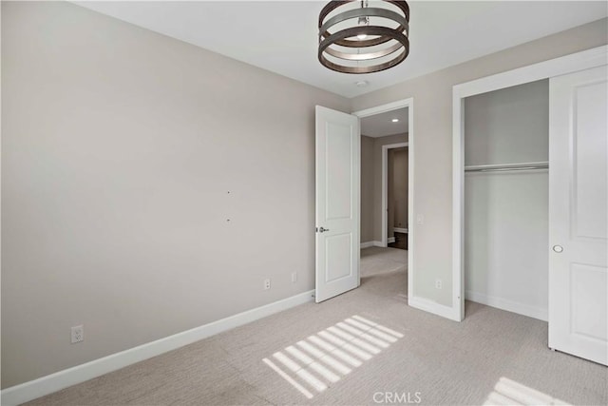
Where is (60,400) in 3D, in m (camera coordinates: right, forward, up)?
(-1.61, 1.95, -1.31)

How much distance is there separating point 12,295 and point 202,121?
6.11 ft

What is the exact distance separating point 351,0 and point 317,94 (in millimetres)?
2388

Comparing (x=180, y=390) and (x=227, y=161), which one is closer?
(x=180, y=390)

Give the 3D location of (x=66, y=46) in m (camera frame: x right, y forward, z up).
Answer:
(-1.67, 2.09, 1.11)

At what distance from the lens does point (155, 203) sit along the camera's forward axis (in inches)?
98.3

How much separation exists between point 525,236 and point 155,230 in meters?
3.80

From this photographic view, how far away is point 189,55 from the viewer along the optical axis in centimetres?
269

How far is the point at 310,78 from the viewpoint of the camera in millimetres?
3520

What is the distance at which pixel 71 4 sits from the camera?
210 cm

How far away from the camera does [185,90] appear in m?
2.66

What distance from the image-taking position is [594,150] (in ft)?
7.55

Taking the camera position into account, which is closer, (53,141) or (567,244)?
(53,141)

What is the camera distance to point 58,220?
2.06m

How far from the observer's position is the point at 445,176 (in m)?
3.25

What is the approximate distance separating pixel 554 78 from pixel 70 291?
4.16 metres

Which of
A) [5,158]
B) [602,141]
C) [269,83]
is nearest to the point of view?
[5,158]

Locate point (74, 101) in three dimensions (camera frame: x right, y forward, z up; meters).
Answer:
(-1.64, 2.12, 0.73)

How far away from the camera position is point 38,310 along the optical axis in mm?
2006

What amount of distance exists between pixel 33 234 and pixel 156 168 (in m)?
0.91

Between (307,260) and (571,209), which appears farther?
(307,260)

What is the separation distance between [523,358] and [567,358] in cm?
34

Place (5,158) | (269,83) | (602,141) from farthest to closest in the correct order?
1. (269,83)
2. (602,141)
3. (5,158)
